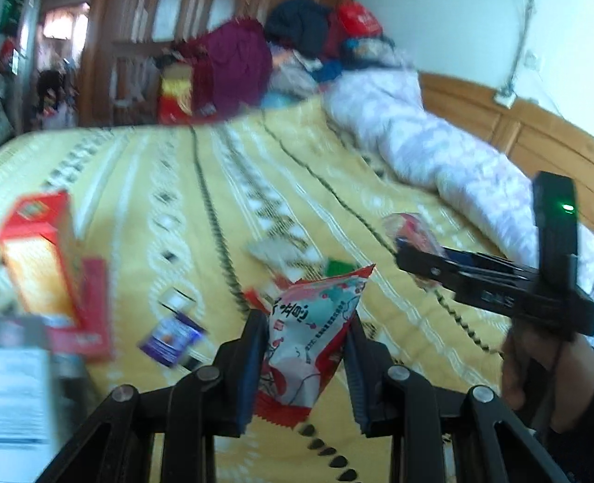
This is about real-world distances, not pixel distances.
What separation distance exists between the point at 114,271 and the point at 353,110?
98.7cm

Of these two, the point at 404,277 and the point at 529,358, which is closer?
the point at 529,358

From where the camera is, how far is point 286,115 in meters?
1.274

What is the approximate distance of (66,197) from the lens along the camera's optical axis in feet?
0.748

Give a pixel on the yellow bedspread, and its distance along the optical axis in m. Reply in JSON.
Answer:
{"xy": [397, 309], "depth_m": 0.438}

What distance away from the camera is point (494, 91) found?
2.908ft

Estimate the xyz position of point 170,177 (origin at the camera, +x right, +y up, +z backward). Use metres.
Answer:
(-0.316, 0.163, -0.653)

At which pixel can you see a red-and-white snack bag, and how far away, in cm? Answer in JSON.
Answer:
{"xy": [313, 327], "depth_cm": 9.7}

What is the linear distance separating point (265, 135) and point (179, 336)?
3.225 feet

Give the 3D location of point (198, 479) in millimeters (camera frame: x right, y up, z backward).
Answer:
(-20, -47, -39)

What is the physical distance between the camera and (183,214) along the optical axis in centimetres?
53.4

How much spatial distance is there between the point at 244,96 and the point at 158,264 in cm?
134.1

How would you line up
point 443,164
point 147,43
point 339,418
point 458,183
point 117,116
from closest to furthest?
point 339,418
point 458,183
point 443,164
point 147,43
point 117,116

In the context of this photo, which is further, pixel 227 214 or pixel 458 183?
pixel 458 183

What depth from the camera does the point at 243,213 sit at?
23.13 inches

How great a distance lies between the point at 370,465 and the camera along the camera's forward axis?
0.703 feet

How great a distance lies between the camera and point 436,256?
0.211 meters

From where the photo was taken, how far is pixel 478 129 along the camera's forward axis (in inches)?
38.69

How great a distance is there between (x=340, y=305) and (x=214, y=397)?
0.054 m
